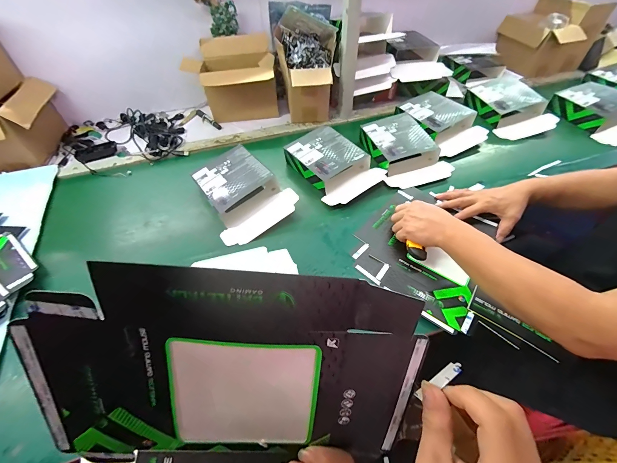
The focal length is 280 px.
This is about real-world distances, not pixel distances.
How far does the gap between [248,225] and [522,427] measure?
569mm

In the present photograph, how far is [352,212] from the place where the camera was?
0.696 meters

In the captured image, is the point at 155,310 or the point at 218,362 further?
the point at 218,362

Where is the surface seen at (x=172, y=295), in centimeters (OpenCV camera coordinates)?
(-9.5, 4.4, 19.8)

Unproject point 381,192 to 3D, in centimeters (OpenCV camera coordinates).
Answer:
(19.1, -10.0, 73.6)

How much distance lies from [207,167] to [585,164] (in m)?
1.027

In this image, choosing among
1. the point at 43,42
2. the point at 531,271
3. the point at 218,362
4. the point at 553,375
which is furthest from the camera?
the point at 43,42

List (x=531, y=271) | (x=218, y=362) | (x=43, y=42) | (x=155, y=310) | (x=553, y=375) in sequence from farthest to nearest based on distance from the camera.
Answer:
(x=43, y=42), (x=553, y=375), (x=531, y=271), (x=218, y=362), (x=155, y=310)

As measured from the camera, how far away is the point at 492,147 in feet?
2.903

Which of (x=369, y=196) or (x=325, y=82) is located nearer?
(x=369, y=196)

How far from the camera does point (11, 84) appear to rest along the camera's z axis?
0.790 meters

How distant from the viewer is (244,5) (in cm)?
92.2

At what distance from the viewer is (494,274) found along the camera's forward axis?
483 millimetres

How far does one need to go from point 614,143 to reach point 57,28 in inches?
66.09

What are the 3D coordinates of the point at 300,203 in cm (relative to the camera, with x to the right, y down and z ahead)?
(-2.0, -6.9, 70.8)

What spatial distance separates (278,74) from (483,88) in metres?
0.728

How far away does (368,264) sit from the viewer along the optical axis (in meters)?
0.597

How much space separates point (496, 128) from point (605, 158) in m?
0.291

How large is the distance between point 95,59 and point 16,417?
1.045 m

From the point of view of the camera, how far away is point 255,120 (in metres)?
0.991

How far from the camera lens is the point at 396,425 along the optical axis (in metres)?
0.267

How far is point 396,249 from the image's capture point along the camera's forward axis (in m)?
0.625

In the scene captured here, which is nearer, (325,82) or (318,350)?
(318,350)
